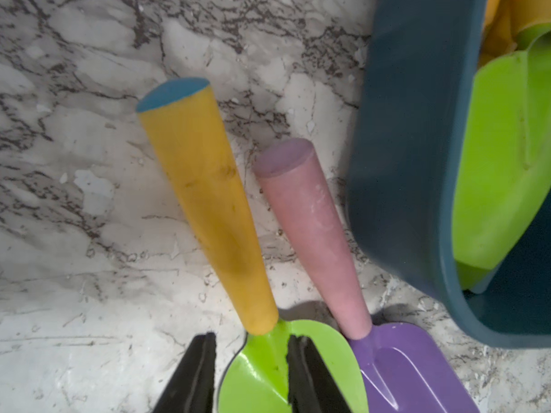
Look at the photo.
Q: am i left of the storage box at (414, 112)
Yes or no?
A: yes
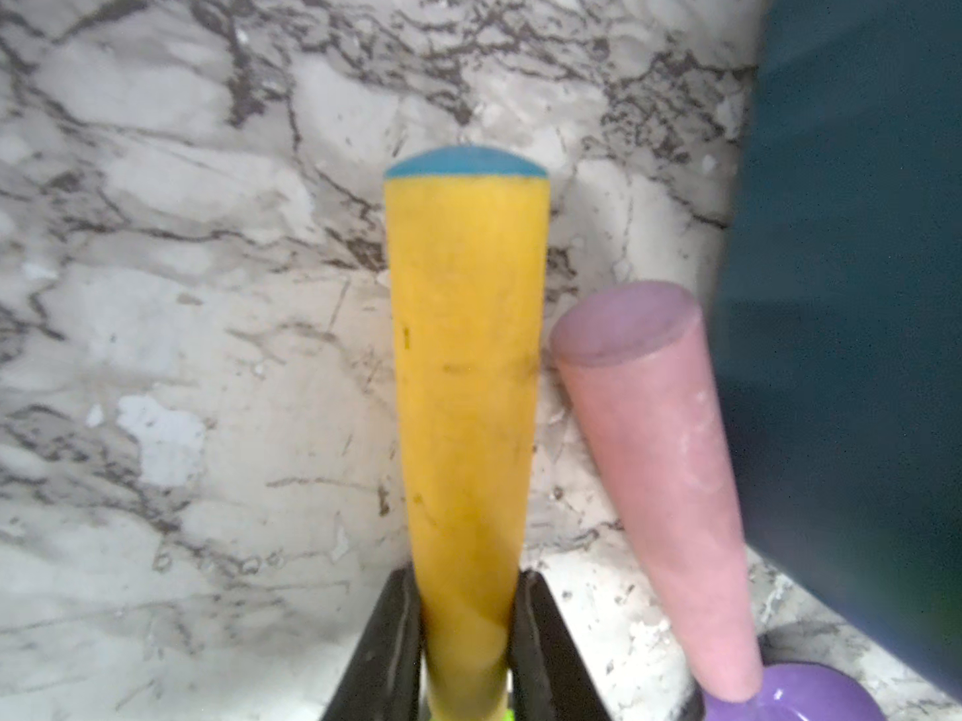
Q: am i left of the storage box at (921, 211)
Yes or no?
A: yes
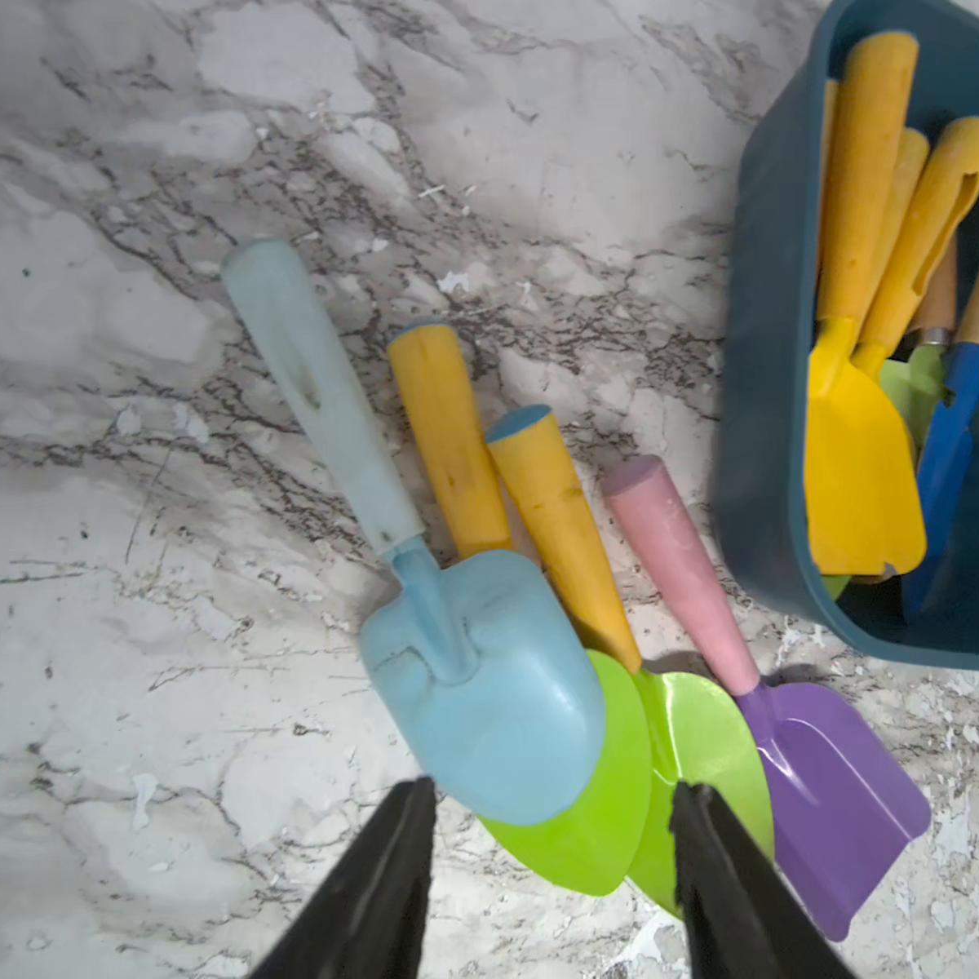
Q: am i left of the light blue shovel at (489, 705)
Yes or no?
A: no
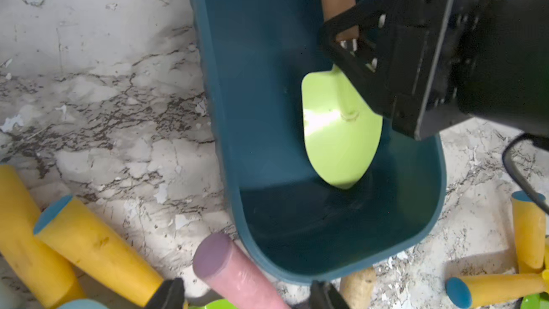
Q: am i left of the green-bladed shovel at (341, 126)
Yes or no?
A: yes
